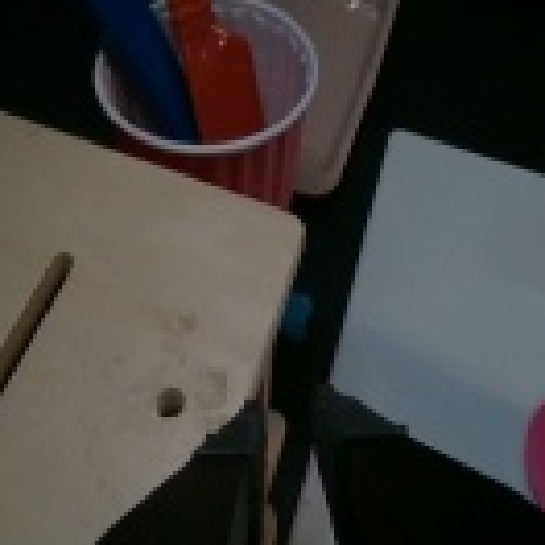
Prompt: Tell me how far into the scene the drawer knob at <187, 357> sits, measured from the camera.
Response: no drawer knob in view

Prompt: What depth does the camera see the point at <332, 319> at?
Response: 349 mm

